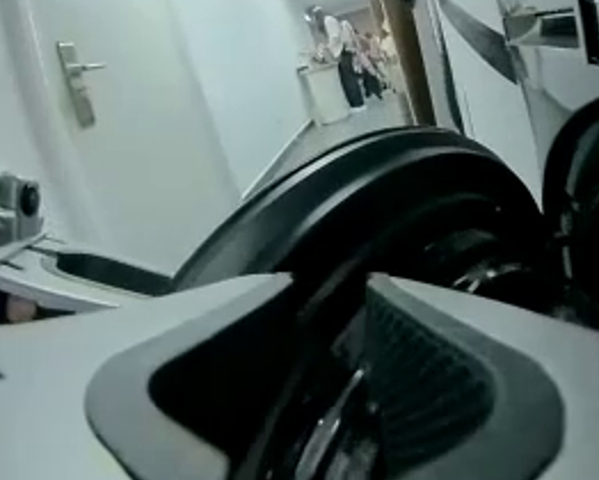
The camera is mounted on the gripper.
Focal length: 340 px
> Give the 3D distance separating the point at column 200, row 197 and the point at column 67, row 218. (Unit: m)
Roughly 0.802 meters
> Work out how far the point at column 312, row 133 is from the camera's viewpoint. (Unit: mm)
Roughly 3759 millimeters
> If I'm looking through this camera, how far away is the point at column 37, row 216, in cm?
Roughly 17.9 centimeters
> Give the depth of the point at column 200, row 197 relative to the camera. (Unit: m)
Roughly 1.858 meters
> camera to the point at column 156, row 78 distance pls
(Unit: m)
Roughly 1.554 meters
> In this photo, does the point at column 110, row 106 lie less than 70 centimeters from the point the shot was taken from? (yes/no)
No
